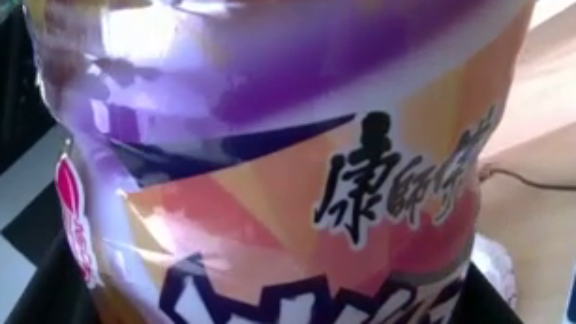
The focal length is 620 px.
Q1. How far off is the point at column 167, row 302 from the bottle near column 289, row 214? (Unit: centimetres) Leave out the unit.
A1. 2.0

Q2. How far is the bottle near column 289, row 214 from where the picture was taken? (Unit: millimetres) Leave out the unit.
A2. 70

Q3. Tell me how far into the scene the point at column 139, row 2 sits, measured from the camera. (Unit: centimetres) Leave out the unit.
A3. 6.1

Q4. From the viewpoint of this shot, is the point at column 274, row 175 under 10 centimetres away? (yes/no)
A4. Yes.

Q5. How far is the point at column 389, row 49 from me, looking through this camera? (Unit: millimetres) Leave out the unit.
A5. 64

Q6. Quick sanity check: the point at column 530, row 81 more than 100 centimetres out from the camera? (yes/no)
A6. No.

